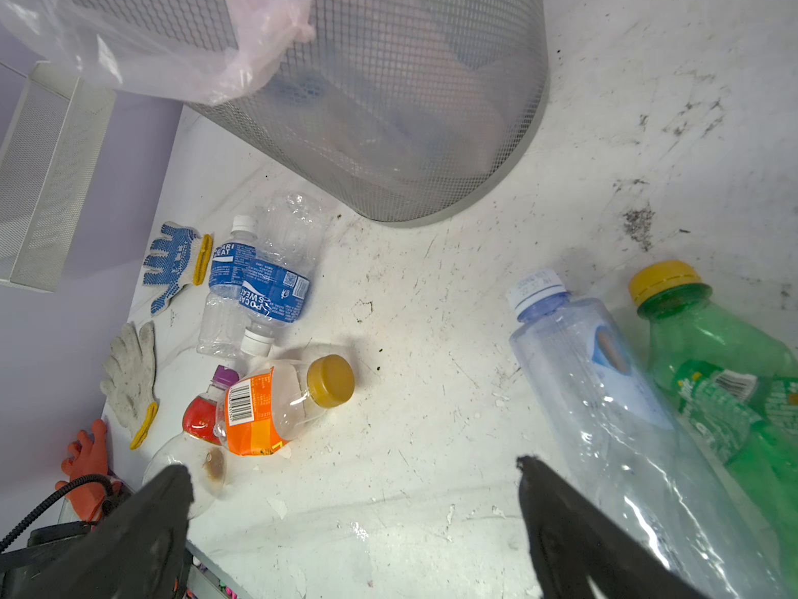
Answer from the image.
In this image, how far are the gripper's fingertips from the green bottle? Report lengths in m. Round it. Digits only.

0.18

